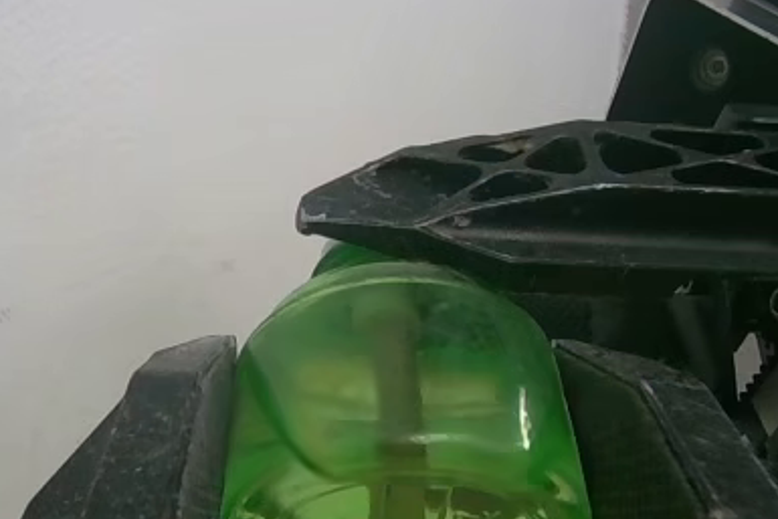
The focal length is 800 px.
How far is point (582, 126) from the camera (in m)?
0.116
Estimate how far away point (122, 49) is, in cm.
37.4
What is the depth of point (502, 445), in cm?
8.5
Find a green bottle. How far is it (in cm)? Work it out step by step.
Position in the image: (407, 485)
Edge pixels: (234, 422), (579, 462)
Apparent span = sqrt((579 - 234)^2 + (462 - 422)^2) = 347 px
Real span ≈ 3.9 cm
Depth = focal length * real span / apparent span = 800 * 3.9 / 347 = 9.0 cm
